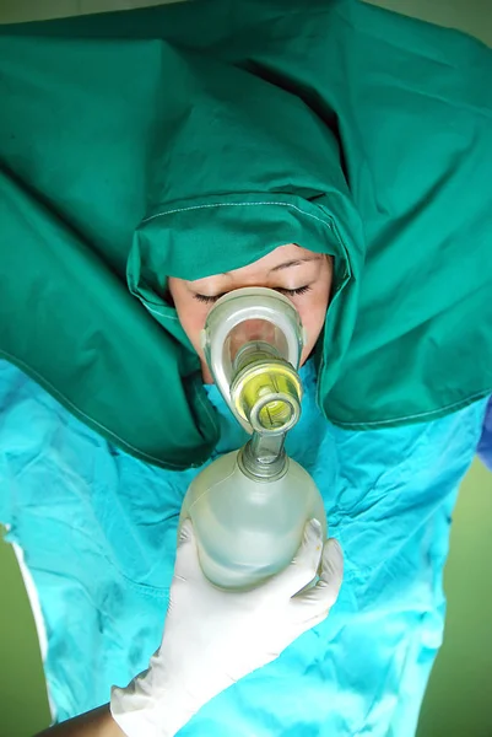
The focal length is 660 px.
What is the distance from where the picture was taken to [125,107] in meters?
0.91

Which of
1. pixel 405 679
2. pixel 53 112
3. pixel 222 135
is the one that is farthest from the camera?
pixel 405 679

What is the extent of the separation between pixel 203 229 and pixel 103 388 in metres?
0.38

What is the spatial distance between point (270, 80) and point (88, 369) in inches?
20.1

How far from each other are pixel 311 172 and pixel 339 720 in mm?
913

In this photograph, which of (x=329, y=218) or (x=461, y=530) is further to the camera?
(x=461, y=530)

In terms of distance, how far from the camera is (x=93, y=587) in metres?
1.11

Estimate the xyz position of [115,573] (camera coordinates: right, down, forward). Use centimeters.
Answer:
(-21, 33, 108)

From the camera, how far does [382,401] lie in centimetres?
111

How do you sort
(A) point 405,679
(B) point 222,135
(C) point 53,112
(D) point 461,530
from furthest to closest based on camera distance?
(D) point 461,530
(A) point 405,679
(C) point 53,112
(B) point 222,135

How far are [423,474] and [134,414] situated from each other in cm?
51

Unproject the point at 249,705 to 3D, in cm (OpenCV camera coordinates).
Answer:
(1, 56, 110)

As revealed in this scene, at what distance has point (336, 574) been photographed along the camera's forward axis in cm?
90

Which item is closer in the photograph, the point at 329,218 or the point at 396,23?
the point at 329,218

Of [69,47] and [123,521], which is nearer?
[69,47]

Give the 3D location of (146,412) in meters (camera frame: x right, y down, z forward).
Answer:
(-0.16, 0.07, 1.06)

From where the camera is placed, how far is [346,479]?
112cm

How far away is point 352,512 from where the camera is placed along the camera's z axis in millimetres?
1115

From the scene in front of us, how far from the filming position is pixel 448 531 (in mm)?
1240

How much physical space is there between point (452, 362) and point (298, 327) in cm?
41

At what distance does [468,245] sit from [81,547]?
79 cm

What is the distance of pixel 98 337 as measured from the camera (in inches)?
41.4

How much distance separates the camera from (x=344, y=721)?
1.14m
